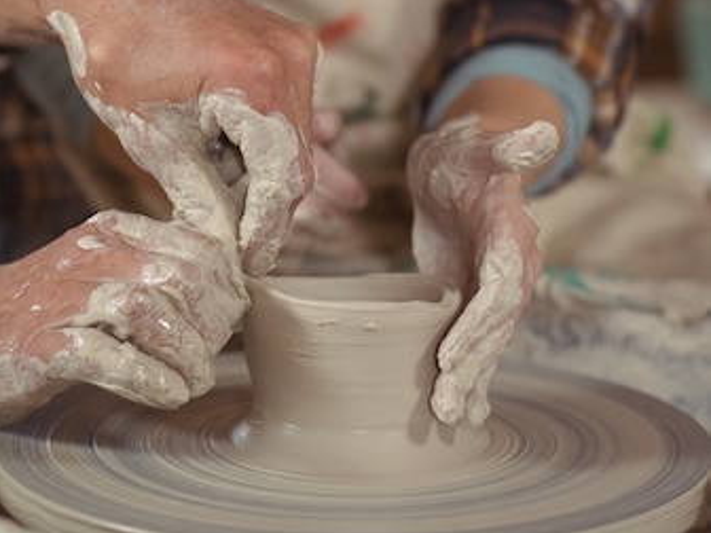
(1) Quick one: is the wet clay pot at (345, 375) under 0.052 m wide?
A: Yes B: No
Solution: B
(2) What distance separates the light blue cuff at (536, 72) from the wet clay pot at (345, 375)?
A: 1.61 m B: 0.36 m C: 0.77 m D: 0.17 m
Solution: B
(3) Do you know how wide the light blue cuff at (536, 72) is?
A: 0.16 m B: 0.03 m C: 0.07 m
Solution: C
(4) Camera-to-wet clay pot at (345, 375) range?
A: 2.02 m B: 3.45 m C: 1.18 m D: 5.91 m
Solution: C
